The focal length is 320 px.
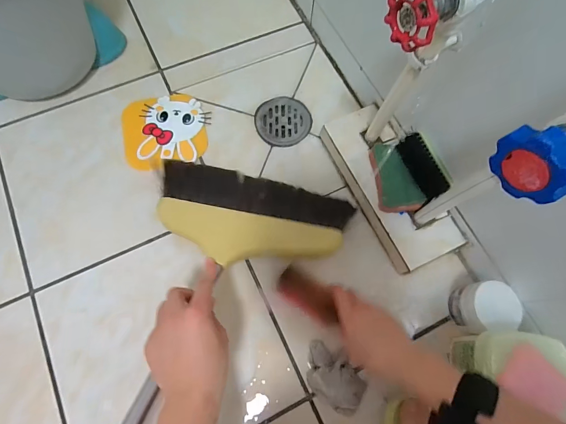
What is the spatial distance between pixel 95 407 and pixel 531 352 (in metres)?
0.55

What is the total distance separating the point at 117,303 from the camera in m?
0.47

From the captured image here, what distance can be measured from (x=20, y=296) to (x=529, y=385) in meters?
0.67

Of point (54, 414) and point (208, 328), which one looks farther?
point (54, 414)

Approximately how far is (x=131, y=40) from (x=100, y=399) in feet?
2.05

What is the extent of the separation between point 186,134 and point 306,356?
41.6cm

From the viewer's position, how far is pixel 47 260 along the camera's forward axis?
1.617 ft

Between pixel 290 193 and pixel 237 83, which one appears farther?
pixel 237 83

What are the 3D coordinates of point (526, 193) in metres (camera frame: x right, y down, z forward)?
(0.172, -0.013, 0.226)

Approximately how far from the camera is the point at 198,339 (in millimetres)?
311

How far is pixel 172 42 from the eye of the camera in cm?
63.3

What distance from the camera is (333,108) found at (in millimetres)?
594

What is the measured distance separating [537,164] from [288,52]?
537 mm

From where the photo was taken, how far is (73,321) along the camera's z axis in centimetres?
46.1

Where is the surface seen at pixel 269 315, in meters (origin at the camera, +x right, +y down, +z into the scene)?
(-0.021, 0.156, 0.480)

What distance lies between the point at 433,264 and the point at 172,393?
1.411 ft

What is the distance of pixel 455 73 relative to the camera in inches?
14.84

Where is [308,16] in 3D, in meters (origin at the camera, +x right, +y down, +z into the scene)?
(0.051, -0.394, 0.645)

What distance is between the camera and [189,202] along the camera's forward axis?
436 millimetres

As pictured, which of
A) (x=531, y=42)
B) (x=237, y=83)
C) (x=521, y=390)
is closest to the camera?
(x=531, y=42)

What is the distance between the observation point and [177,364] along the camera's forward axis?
0.30m

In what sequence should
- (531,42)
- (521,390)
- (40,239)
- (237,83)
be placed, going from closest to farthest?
(531,42)
(521,390)
(40,239)
(237,83)

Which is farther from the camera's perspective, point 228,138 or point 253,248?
point 228,138
